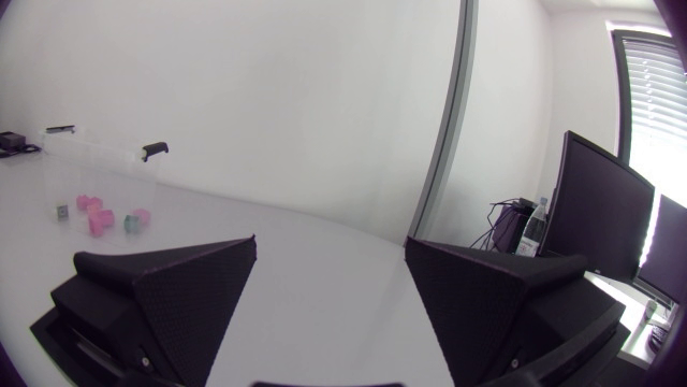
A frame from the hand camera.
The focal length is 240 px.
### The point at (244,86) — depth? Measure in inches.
27.2 in

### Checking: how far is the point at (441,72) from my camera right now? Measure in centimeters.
88.6 cm

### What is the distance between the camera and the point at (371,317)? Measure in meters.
0.359 m

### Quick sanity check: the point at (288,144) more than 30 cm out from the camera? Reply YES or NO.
YES

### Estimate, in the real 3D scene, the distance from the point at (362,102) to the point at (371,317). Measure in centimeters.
68.0 cm

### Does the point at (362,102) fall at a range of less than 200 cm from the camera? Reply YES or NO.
YES

